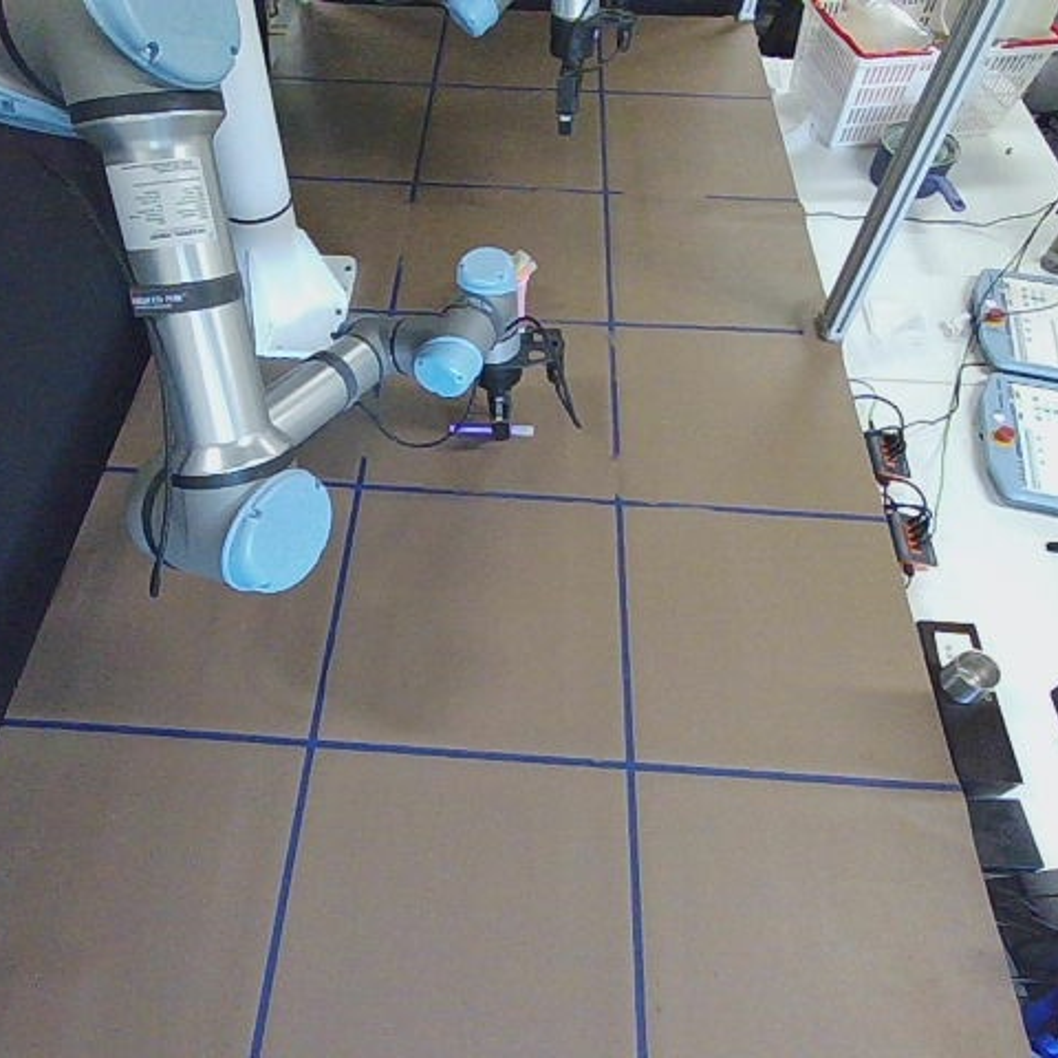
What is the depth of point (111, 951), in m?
0.89
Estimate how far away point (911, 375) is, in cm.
153.8
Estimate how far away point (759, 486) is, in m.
1.26
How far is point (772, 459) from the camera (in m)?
1.29
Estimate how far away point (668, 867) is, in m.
0.94
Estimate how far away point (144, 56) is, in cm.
56.1
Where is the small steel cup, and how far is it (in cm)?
(968, 675), 108.5 cm
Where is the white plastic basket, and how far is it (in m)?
(1017, 47), 1.807 m
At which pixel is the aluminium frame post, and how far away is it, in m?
(907, 71), 1.795 m
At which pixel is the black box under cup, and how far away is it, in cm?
(979, 737), 106.6 cm
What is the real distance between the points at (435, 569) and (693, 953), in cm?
56.9
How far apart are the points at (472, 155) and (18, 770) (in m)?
1.46
